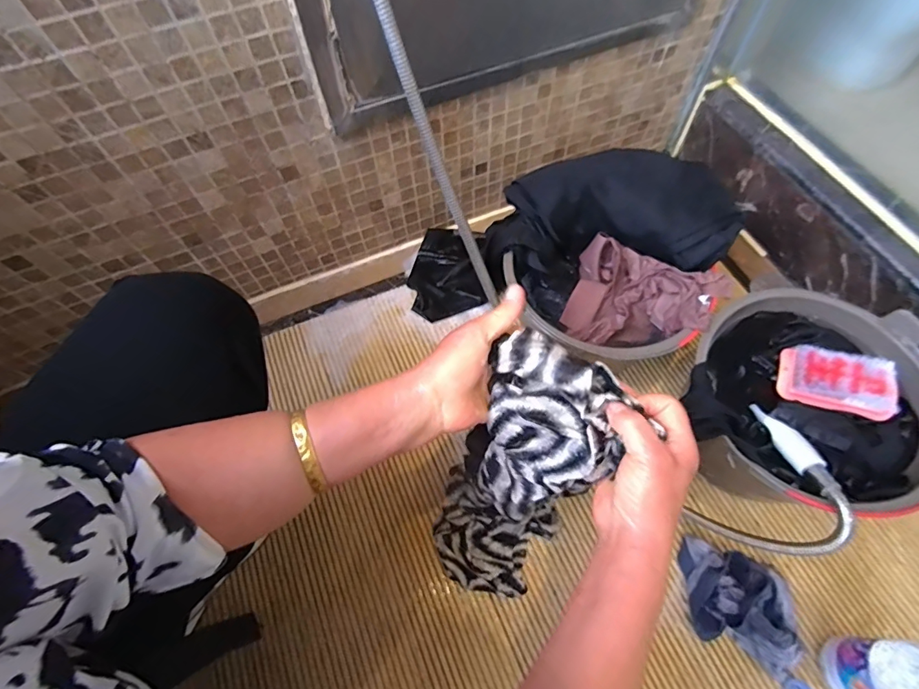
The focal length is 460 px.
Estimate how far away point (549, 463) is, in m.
0.43
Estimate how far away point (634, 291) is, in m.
0.59
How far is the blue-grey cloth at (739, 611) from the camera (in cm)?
56.0
